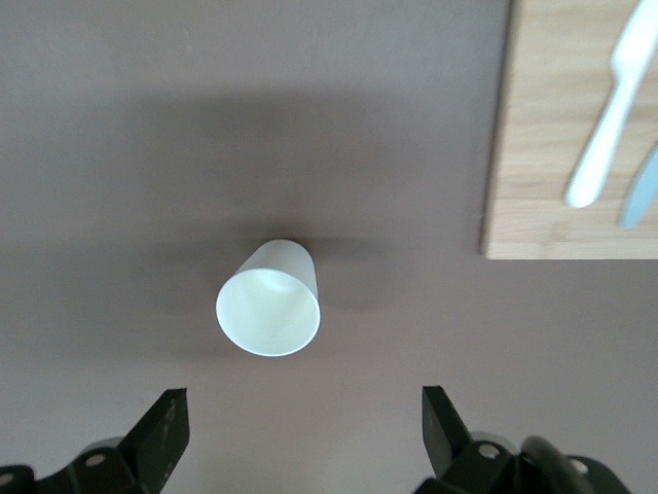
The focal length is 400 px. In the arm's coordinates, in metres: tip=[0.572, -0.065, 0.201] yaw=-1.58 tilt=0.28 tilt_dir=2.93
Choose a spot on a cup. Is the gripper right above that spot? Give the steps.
Cup: pixel (268, 308)
Spot straight below the gripper: (328, 230)
Offset right in the image ≈ -0.054 m
Offset up in the image ≈ -0.067 m
Image right, in the arm's axes = (cos(yaw), sin(yaw)) = (cos(-1.58), sin(-1.58)) = (-0.009, -1.000)
Image up, in the arm's axes = (-sin(yaw), cos(yaw)) = (1.000, -0.009)
Move = offset right * image right + offset up * image up = -0.054 * (-0.009, -1.000) + (-0.067) * (1.000, -0.009) = (-0.067, 0.055) m
Goal = tip + move = (0.572, -0.065) + (-0.067, 0.055) = (0.505, -0.010) m
Length of the move = sqrt((-0.067)^2 + 0.055^2) = 0.087 m
Lined up (within 0.02 m)? 0.087 >= 0.02, so no
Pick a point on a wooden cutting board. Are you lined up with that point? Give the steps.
Wooden cutting board: pixel (562, 40)
Spot straight below the gripper: (328, 230)
Offset right in the image ≈ 0.168 m
Offset up in the image ≈ 0.146 m
Image right, in the arm's axes = (cos(yaw), sin(yaw)) = (cos(-1.58), sin(-1.58)) = (-0.009, -1.000)
Image up, in the arm's axes = (-sin(yaw), cos(yaw)) = (1.000, -0.009)
Move = offset right * image right + offset up * image up = 0.168 * (-0.009, -1.000) + 0.146 * (1.000, -0.009) = (0.144, -0.169) m
Goal = tip + move = (0.572, -0.065) + (0.144, -0.169) = (0.716, -0.234) m
Length of the move = sqrt(0.144^2 + (-0.169)^2) = 0.222 m
Lined up (within 0.02 m)? 0.222 >= 0.02, so no
